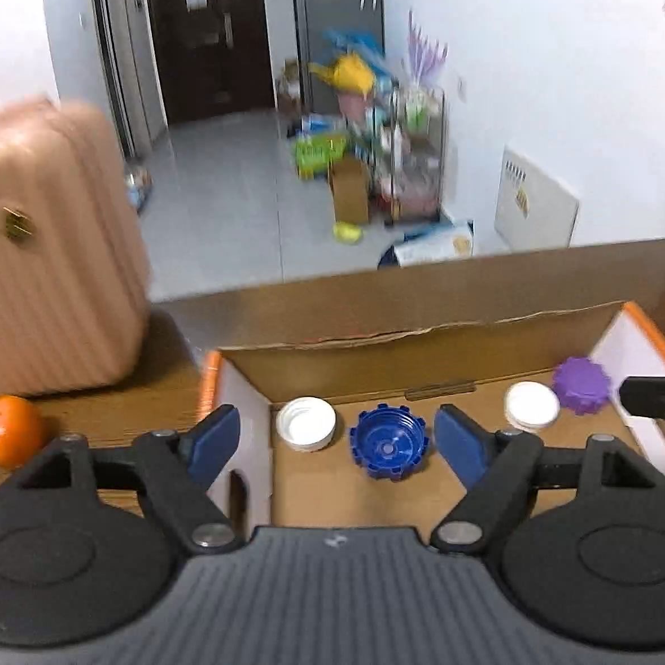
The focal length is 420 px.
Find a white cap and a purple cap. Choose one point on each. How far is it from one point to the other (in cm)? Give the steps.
White cap: pixel (307, 423), depth: about 29.4 cm
Purple cap: pixel (581, 384), depth: about 29.8 cm
Offset in the image plane: about 22.0 cm
Depth offset = 29.8 - 29.4 = 0.4 cm
Straight-line distance = sqrt(offset in the image plane^2 + depth offset^2) = sqrt(22.0^2 + 0.4^2) = 22.0 cm
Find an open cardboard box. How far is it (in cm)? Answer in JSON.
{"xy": [420, 361], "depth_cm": 31.0}
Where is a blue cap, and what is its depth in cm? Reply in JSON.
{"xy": [387, 446], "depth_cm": 27.4}
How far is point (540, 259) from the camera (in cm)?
47.2
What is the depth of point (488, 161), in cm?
144.9
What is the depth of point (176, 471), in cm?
7.8
